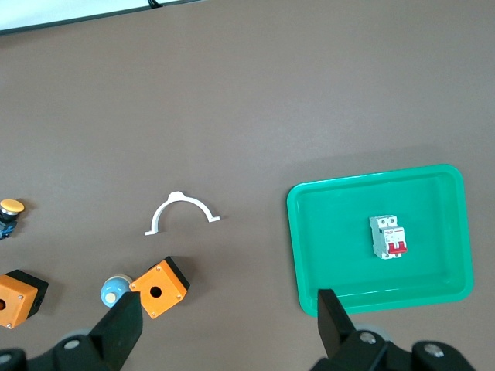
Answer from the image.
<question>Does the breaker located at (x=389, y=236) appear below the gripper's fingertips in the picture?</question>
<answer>no</answer>
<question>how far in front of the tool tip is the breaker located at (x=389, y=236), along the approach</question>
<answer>~35.6 cm</answer>
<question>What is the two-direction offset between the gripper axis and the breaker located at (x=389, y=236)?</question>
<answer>26.2 cm right, 7.0 cm down</answer>
